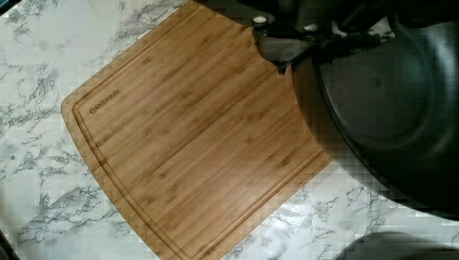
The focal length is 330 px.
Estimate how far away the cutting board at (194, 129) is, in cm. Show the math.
Physical size ~ 30.1 cm
Opposite edges: (130, 46), (265, 219)
Apparent size = sqrt((265 - 130)**2 + (219 - 46)**2) = 219 px
Distance from the camera = focal length * physical size / apparent size = 330 * 30.1 / 219 = 45.4 cm
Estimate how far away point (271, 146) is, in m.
0.430
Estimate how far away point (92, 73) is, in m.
0.479
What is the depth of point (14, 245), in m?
0.444
